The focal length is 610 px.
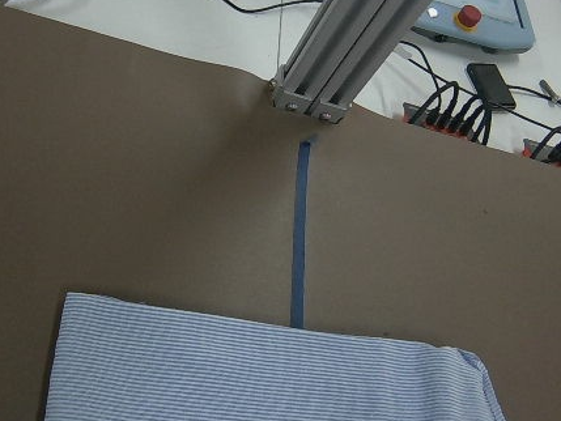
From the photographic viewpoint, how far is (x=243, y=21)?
0.73m

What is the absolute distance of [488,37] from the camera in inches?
32.45

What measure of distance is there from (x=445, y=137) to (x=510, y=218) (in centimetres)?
9.7

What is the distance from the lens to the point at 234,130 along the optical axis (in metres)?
0.51

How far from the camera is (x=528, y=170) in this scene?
2.045 feet

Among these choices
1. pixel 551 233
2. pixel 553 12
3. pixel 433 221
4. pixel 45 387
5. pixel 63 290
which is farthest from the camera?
pixel 553 12

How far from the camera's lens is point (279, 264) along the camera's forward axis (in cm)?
46.8

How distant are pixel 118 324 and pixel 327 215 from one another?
19.5 centimetres

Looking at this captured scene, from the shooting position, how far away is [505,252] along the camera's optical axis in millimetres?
561

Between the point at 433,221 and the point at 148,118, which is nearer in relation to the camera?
the point at 148,118

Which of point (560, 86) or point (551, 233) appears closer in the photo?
point (551, 233)

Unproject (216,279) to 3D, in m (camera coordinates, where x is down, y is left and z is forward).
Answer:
(0.050, 0.047, 0.443)

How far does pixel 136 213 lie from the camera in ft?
1.45

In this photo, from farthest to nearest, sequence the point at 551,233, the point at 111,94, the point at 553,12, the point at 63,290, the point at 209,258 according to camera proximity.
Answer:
the point at 553,12, the point at 551,233, the point at 111,94, the point at 209,258, the point at 63,290

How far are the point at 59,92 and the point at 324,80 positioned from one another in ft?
0.70

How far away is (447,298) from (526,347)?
77 millimetres

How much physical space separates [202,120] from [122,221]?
117mm

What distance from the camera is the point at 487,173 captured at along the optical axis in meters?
0.60

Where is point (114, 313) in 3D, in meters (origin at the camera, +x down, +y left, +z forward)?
(0.068, 0.110, 0.401)

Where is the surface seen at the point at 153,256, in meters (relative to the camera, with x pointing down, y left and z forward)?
(0.033, 0.091, 0.432)

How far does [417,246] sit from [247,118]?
0.18m

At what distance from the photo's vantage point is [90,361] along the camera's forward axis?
1.253 feet
